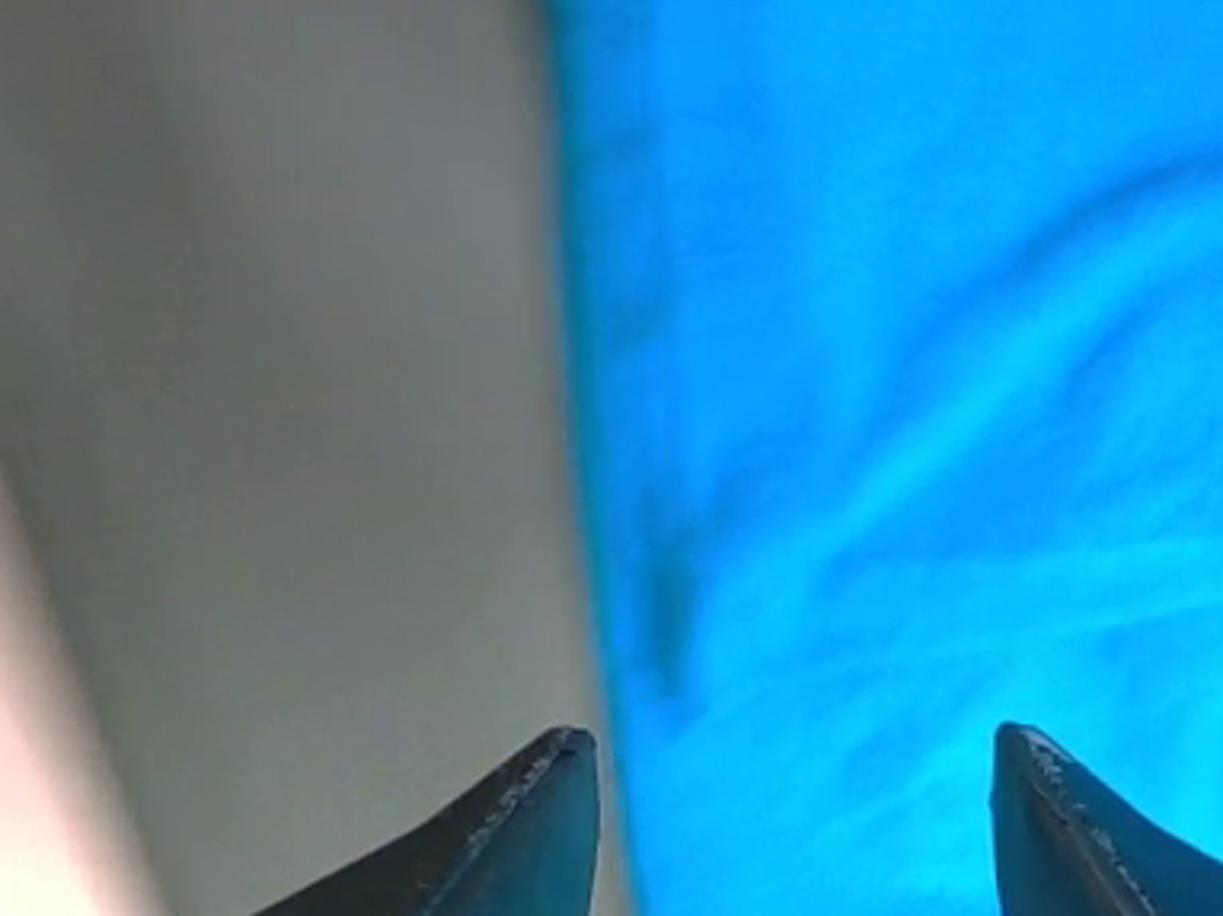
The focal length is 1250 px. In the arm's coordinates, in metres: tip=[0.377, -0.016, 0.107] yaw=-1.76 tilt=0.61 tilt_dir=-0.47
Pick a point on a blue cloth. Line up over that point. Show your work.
Blue cloth: at (1183, 292)
Where the gripper would land: (709, 580)
Gap right in the image: about 0.086 m
Gap up in the image: about 0.050 m
Image right, in the arm's axes = (cos(yaw), sin(yaw)) = (cos(-1.76), sin(-1.76)) = (-0.188, -0.982)
Image up, in the arm's axes = (-sin(yaw), cos(yaw)) = (0.982, -0.188)
Move = gap right * image right + gap up * image up = 0.086 * (-0.188, -0.982) + 0.050 * (0.982, -0.188) = (0.033, -0.094) m
Goal = tip + move = (0.377, -0.016) + (0.033, -0.094) = (0.410, -0.110) m
Distance to move = sqrt(0.033^2 + (-0.094)^2) = 0.100 m
Lined up before moving (within 0.02 m)? 0.100 >= 0.02, so no
